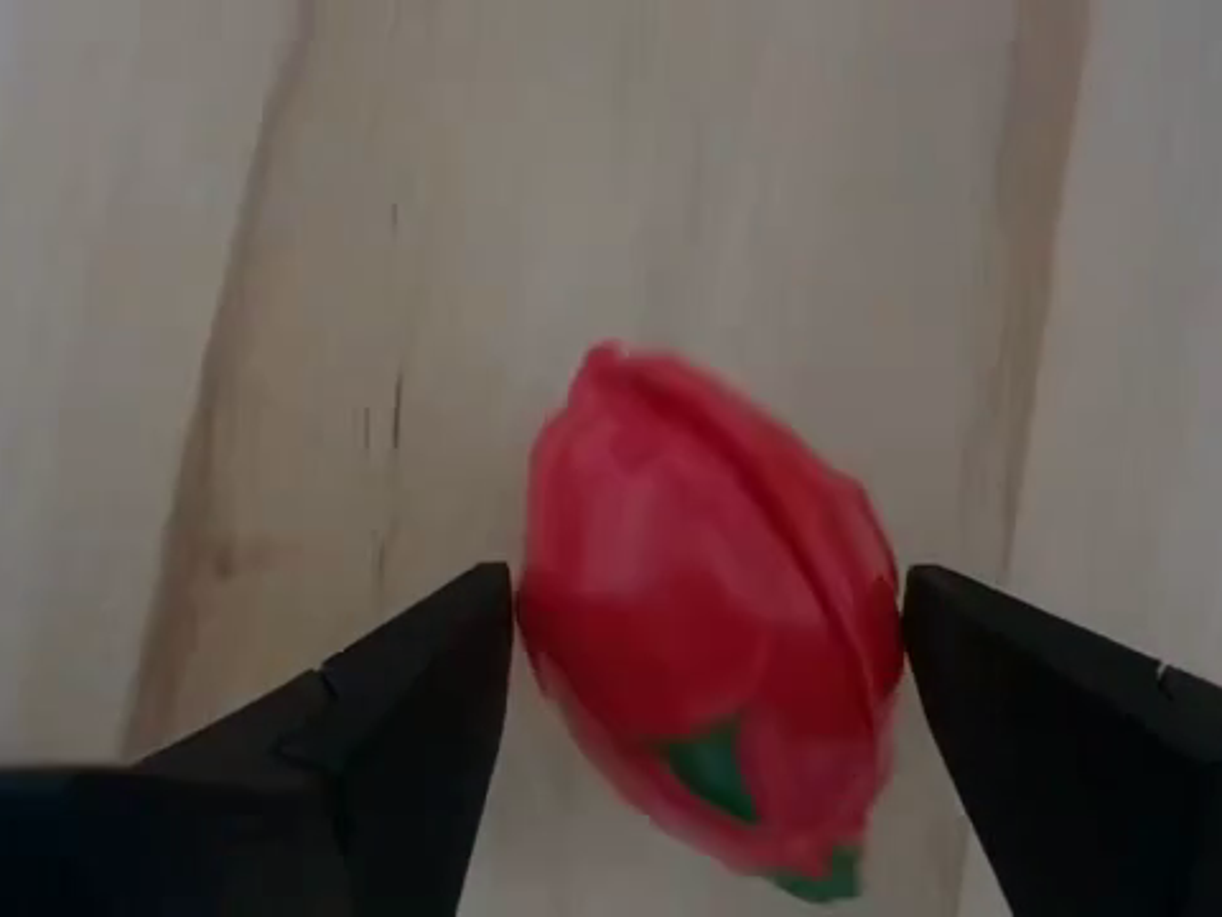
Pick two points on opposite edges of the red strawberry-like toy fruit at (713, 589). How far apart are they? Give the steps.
Actual size ≈ 5.6 cm
Edge pixels: (683, 836), (738, 391)
Size in the image = √((738 - 683)² + (836 - 391)²) = 448 px
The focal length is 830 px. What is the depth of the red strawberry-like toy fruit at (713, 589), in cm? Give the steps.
Depth = focal length × actual size / size in the image = 830 × 5.6 / 448 = 10.4 cm
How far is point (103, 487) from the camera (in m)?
0.130
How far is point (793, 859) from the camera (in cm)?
10.3
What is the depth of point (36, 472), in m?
0.129
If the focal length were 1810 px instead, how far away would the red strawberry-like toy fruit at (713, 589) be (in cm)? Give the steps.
Depth = focal length × actual size / size in the image = 1810 × 5.6 / 448 = 22.6 cm
